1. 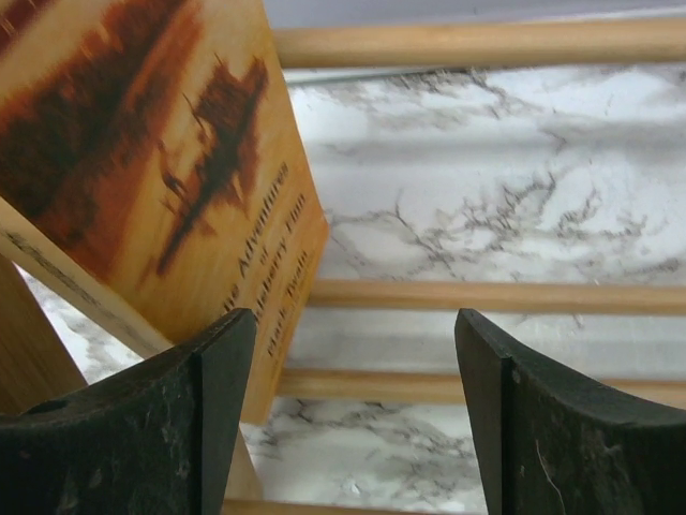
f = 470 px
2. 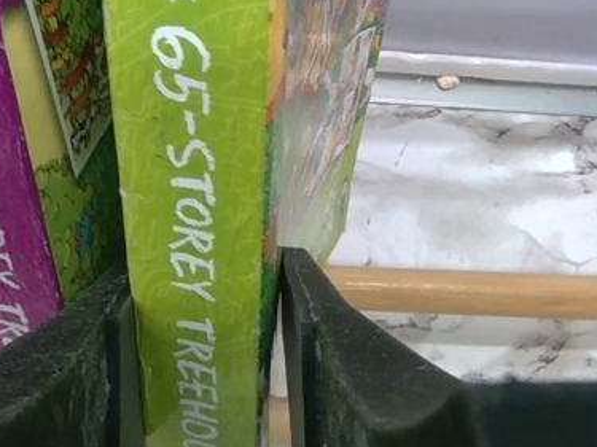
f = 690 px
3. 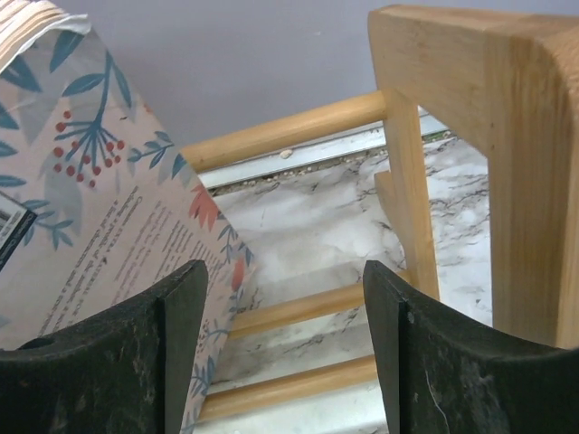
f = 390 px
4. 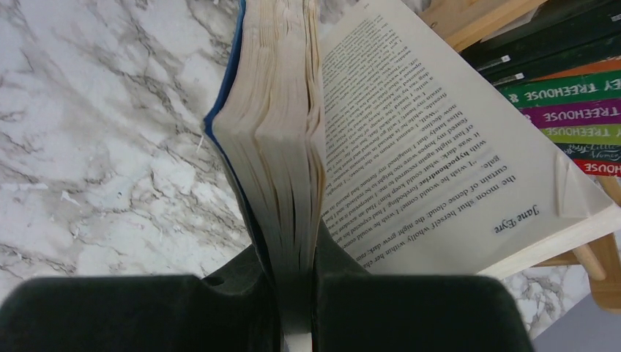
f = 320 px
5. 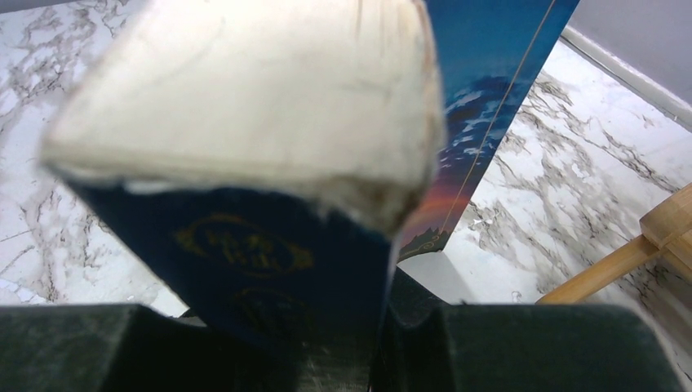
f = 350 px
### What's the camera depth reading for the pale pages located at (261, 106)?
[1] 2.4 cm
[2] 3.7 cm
2

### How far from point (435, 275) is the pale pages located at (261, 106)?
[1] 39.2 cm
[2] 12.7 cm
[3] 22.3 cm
3

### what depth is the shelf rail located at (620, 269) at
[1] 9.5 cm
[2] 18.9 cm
2

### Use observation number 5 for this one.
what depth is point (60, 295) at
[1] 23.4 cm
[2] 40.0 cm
1

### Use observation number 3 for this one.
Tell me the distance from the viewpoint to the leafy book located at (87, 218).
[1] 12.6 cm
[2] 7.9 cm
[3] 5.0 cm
1

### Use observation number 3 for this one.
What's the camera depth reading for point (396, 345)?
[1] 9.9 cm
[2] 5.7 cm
1

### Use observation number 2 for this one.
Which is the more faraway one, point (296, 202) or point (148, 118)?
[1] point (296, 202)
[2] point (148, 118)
1

